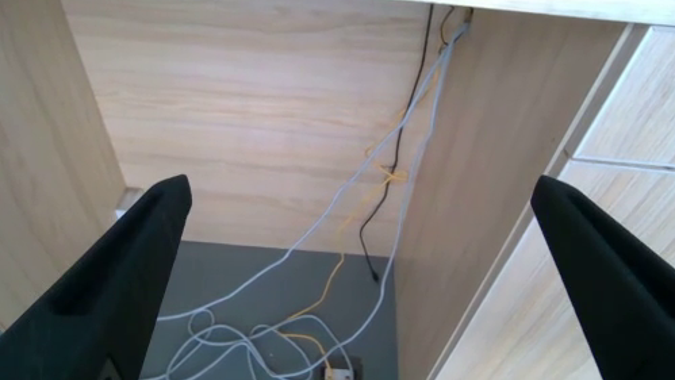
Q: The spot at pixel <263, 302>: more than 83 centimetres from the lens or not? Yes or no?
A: yes
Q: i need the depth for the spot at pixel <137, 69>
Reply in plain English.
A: It's 91.1 centimetres away.
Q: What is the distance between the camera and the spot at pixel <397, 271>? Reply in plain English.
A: 117.3 centimetres or so.
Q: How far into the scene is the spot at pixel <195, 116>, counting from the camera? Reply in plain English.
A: Looks like 98.2 centimetres.
